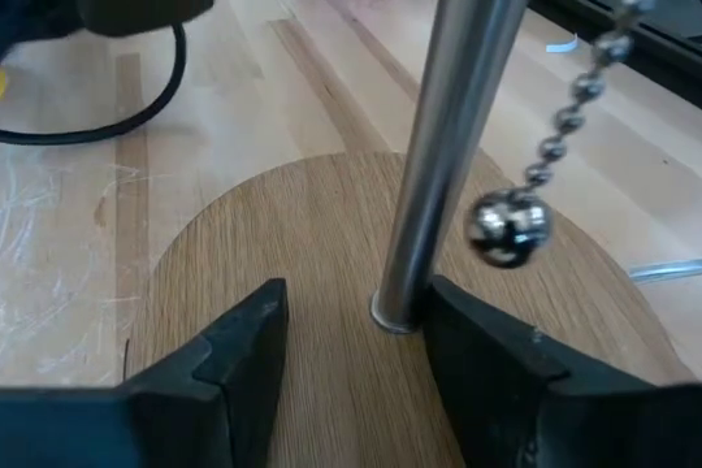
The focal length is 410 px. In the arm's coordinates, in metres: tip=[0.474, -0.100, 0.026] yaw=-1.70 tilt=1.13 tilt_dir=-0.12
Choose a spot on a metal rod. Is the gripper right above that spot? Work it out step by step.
Metal rod: pixel (477, 24)
Spot straight below the gripper: (354, 349)
Gap right in the image ≈ 0.013 m
Gap up in the image ≈ 0.000 m
Image right, in the arm's axes = (cos(yaw), sin(yaw)) = (cos(-1.70), sin(-1.70)) = (-0.129, -0.992)
Image up, in the arm's axes = (-sin(yaw), cos(yaw)) = (0.992, -0.129)
Move = gap right · image right + gap up · image up = 0.013 · (-0.129, -0.992) + 0.000 · (0.992, -0.129) = (-0.002, -0.013) m
Target = tip + move = (0.474, -0.100) + (-0.002, -0.013) = (0.472, -0.113) m
Length of the move = √((-0.002)² + (-0.013)²) = 0.013 m
Lined up (within 0.02 m)? 0.013 < 0.02, so yes
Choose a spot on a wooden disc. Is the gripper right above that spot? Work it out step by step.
Wooden disc: pixel (295, 228)
Spot straight below the gripper: (354, 349)
Gap right in the image ≈ -0.020 m
Gap up in the image ≈ 0.052 m
Image right, in the arm's axes = (cos(yaw), sin(yaw)) = (cos(-1.70), sin(-1.70)) = (-0.129, -0.992)
Image up, in the arm's axes = (-sin(yaw), cos(yaw)) = (0.992, -0.129)
Move = gap right · image right + gap up · image up = -0.020 · (-0.129, -0.992) + 0.052 · (0.992, -0.129) = (0.054, 0.013) m
Target = tip + move = (0.474, -0.100) + (0.054, 0.013) = (0.528, -0.087) m
Length of the move = √(0.054² + 0.013²) = 0.056 m
Lined up (within 0.02 m)? 0.056 ≥ 0.02, so no
